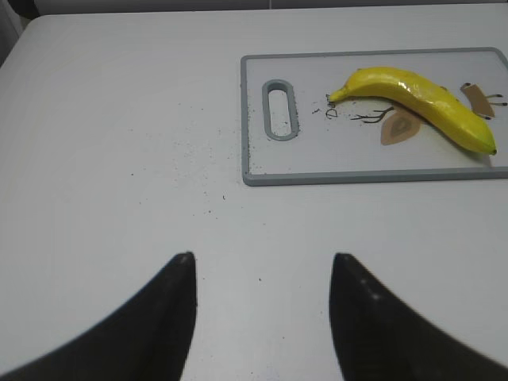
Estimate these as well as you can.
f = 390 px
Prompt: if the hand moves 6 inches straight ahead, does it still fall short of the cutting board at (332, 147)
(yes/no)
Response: yes

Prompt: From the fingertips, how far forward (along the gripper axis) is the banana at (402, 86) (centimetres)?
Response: ~36 centimetres

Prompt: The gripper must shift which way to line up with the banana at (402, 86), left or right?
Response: right

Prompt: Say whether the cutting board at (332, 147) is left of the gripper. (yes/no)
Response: no

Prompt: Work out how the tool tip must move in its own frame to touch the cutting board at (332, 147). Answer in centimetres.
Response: right 8 centimetres, down 5 centimetres, forward 32 centimetres

